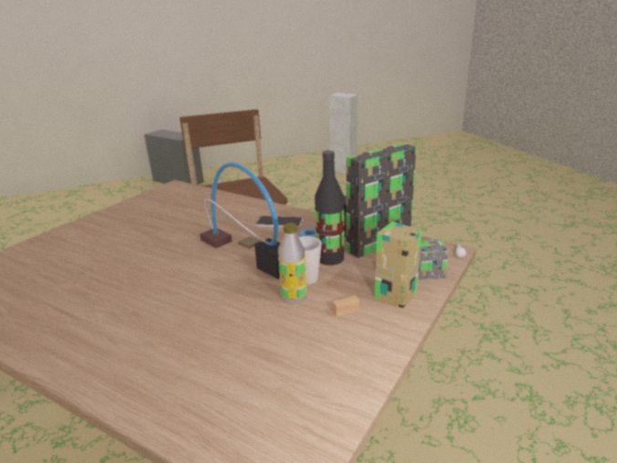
Report the depth value at the bottle at pixel <330, 214>. approx. 1.18 m
What is the Euclidean distance between the box at pixel <397, 264> and point <215, 221>? approx. 0.59 m
Compare the depth of point <44, 246> and the box at pixel <397, 264>; which is closer to the camera? the box at pixel <397, 264>
